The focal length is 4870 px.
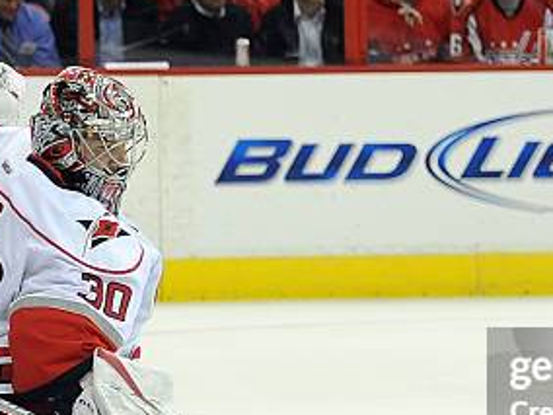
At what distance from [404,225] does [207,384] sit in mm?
3877

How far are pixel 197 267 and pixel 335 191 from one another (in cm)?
55

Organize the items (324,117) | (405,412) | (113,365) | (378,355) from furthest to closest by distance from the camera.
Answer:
(324,117) → (378,355) → (405,412) → (113,365)

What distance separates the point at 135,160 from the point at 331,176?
894cm

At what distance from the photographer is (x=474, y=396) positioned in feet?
41.4

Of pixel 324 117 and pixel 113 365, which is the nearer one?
pixel 113 365

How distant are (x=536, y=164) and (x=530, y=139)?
92mm

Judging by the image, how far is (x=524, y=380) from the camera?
1241cm

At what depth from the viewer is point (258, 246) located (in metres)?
16.9

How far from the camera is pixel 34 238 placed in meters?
7.70

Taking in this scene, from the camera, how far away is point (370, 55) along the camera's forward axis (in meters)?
17.1

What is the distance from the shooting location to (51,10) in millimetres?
16916

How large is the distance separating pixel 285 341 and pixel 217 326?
823mm

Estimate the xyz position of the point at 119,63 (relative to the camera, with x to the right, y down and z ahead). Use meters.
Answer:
(-0.54, -0.50, 16.85)

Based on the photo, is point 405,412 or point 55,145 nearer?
point 55,145

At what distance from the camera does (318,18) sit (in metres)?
17.0

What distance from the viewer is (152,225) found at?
54.6 ft

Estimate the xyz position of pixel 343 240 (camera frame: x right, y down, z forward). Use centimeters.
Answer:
(23, 11, 1689)

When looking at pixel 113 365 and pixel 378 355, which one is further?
pixel 378 355

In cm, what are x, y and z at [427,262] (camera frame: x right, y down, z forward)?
(53, 19, 1701)

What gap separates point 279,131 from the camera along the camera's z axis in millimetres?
16803

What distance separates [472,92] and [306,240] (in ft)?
2.55

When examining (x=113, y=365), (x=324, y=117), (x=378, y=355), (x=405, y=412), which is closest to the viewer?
(x=113, y=365)
